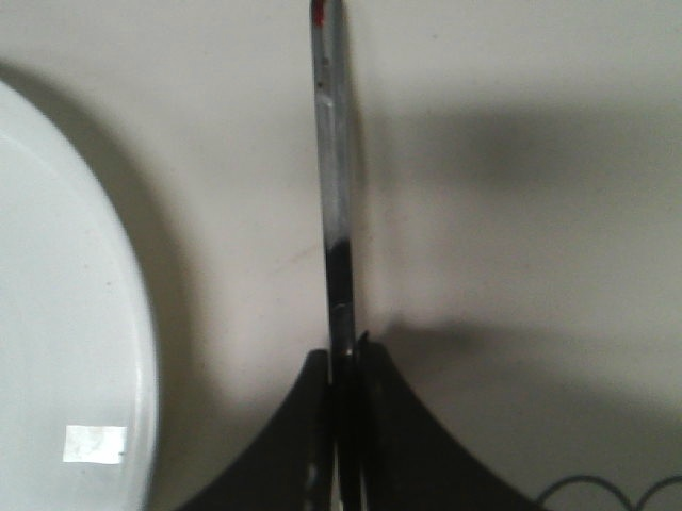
Query: Does the extended centerline of the gripper come within 1 in of the white plate near (77,332)?
Result: no
Query: Please report the distance between the lens and the white plate near (77,332).
Result: 5.4 in
